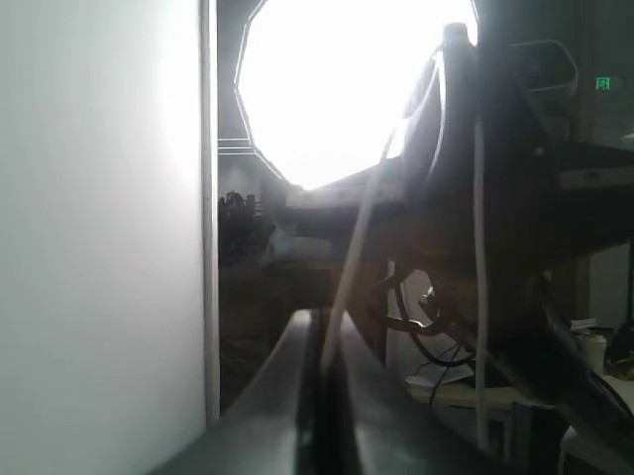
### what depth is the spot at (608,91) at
approx. 339.9 cm

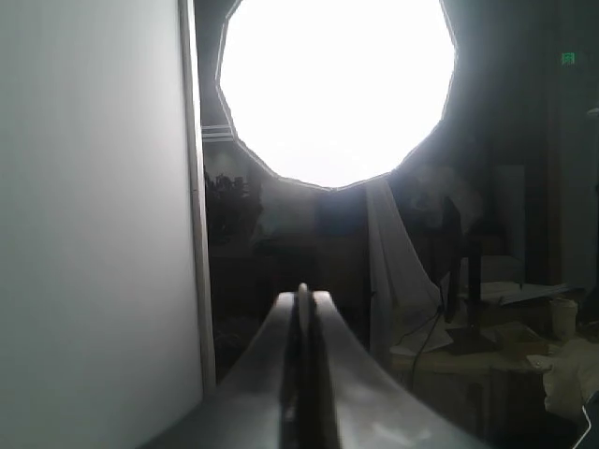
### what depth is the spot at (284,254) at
approx. 304.7 cm

